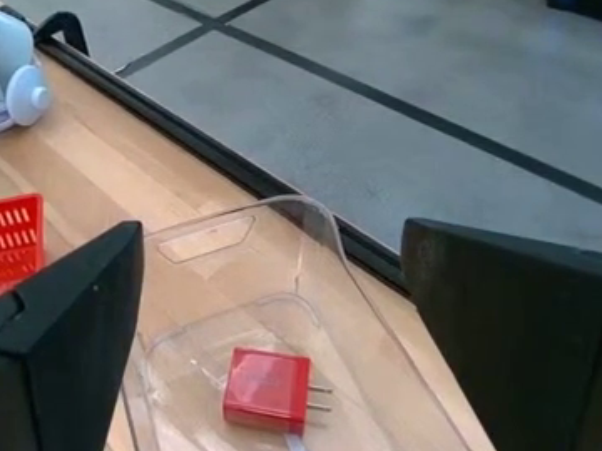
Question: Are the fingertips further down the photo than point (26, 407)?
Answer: no

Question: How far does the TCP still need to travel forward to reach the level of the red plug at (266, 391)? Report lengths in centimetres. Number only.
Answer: 19.4

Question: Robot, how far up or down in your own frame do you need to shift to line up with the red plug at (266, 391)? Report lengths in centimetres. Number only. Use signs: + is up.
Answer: -22.7

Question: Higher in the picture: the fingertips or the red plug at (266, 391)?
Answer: the fingertips

